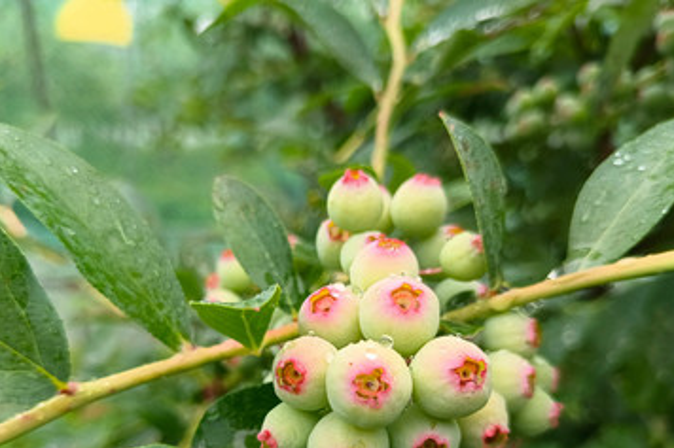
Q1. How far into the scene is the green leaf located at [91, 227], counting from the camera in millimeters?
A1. 205 millimeters

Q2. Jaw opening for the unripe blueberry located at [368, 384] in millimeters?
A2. 14 millimeters

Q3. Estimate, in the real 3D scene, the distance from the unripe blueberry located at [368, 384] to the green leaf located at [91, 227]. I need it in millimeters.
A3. 60 millimeters

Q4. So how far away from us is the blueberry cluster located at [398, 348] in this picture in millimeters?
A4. 194 millimeters

